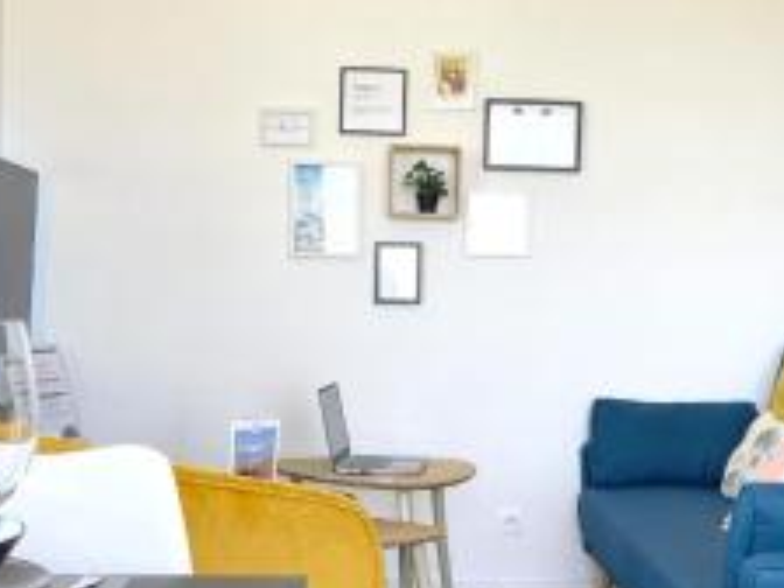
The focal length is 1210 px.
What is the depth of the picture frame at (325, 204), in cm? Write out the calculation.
Opposite edges: (323, 162), (323, 258)
Real span ≈ 36.1 cm
Span in pixels = 258 - 162 = 96 px
Depth = focal length * real span / span in pixels = 1210 * 36.1 / 96 = 455.0 cm
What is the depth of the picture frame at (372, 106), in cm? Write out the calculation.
Opposite edges: (372, 65), (372, 136)
Real span ≈ 26.7 cm
Span in pixels = 136 - 65 = 71 px
Depth = focal length * real span / span in pixels = 1210 * 26.7 / 71 = 455.0 cm
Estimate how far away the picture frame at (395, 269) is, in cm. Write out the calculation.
Opposite edges: (397, 241), (397, 305)
Real span ≈ 24.3 cm
Span in pixels = 305 - 241 = 64 px
Depth = focal length * real span / span in pixels = 1210 * 24.3 / 64 = 459.4 cm
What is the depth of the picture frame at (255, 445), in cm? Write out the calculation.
Opposite edges: (255, 418), (255, 477)
Real span ≈ 18.4 cm
Span in pixels = 477 - 418 = 59 px
Depth = focal length * real span / span in pixels = 1210 * 18.4 / 59 = 377.4 cm
